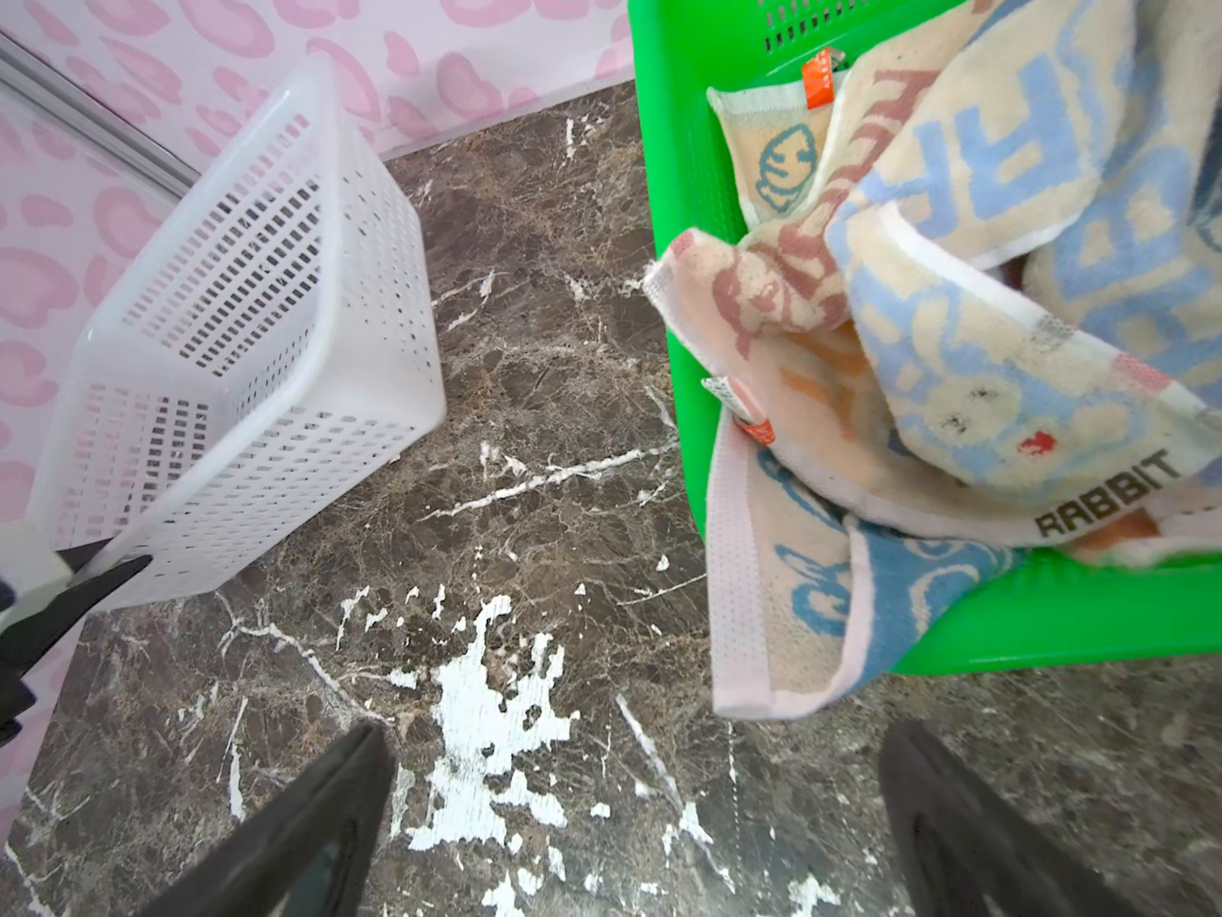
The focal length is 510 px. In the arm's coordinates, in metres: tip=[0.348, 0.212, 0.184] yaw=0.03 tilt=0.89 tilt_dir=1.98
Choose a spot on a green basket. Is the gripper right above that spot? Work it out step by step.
Green basket: pixel (1064, 613)
Spot straight below the gripper: (776, 691)
Error right in the picture: about 0.092 m
Error up in the picture: about 0.025 m
Picture right, in the arm's axes = (cos(yaw), sin(yaw)) = (cos(0.03), sin(0.03)) = (1.000, 0.030)
Picture up, in the arm's axes = (-sin(yaw), cos(yaw)) = (-0.030, 1.000)
Move = error right * picture right + error up * picture up = 0.092 * (1.000, 0.030) + 0.025 * (-0.030, 1.000) = (0.091, 0.028) m
Goal = tip + move = (0.348, 0.212) + (0.091, 0.028) = (0.439, 0.240) m
Length of the move = sqrt(0.091^2 + 0.028^2) = 0.095 m
Lined up (within 0.02 m)? 0.095 >= 0.02, so no
